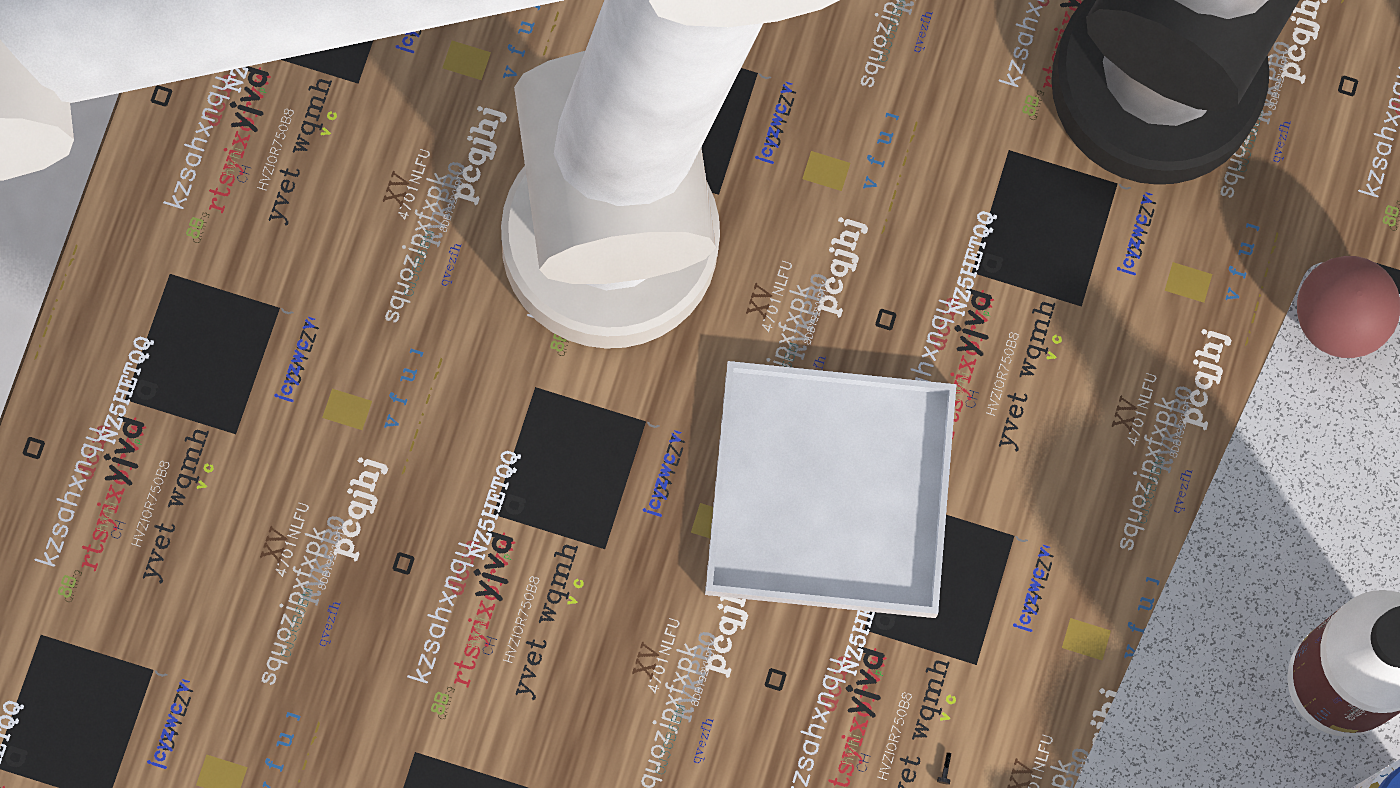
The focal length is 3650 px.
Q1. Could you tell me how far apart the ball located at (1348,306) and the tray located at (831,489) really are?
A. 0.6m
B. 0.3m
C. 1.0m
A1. B

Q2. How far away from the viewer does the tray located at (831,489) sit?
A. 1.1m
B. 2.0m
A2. B

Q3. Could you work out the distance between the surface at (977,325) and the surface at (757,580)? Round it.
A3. 0.2m

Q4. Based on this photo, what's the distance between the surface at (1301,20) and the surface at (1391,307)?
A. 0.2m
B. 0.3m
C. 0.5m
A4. A

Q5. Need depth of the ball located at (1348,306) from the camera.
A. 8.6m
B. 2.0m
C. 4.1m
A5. B

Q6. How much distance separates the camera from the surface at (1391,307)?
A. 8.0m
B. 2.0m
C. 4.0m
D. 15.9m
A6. B

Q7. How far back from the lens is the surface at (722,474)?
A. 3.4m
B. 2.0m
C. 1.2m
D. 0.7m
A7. B

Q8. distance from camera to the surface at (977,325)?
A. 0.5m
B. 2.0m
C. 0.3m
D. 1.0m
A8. B

